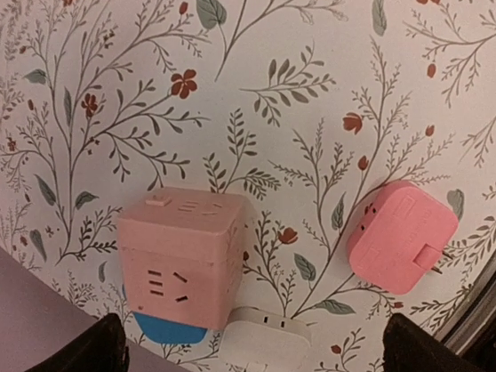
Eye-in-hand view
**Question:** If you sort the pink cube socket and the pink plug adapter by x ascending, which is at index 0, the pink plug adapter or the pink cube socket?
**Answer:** The pink cube socket

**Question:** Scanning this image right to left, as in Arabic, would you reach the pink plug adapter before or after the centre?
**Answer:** Before

